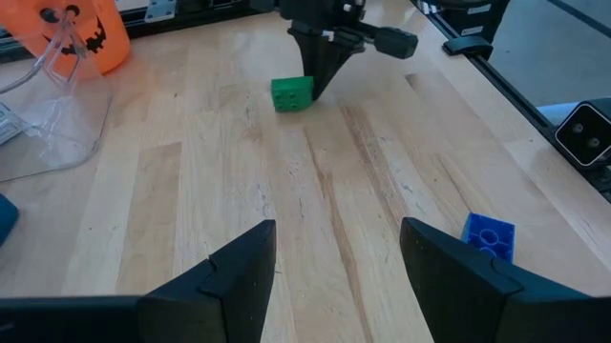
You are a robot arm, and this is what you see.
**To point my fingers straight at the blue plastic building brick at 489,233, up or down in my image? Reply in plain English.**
It's down.

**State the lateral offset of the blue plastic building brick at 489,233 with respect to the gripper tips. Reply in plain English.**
For the blue plastic building brick at 489,233: 0.125 metres to the right.

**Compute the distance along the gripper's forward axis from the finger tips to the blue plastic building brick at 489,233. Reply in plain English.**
The blue plastic building brick at 489,233 is 0.105 metres ahead.

